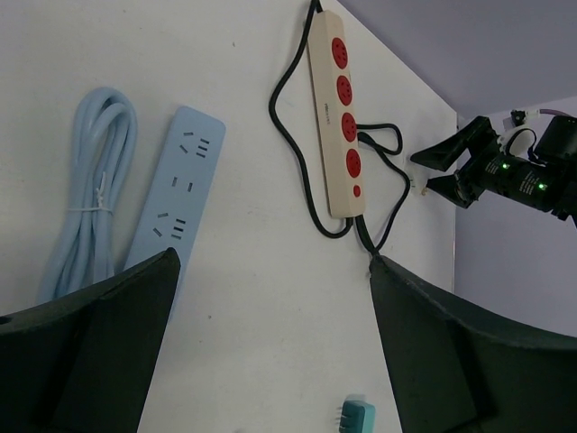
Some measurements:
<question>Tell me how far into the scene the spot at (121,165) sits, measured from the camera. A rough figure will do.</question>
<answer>0.26 m.</answer>
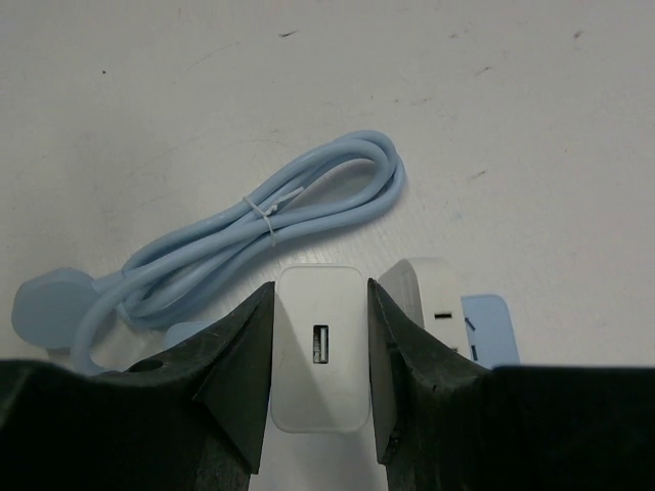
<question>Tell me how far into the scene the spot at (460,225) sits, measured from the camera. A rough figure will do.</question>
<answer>0.25 m.</answer>
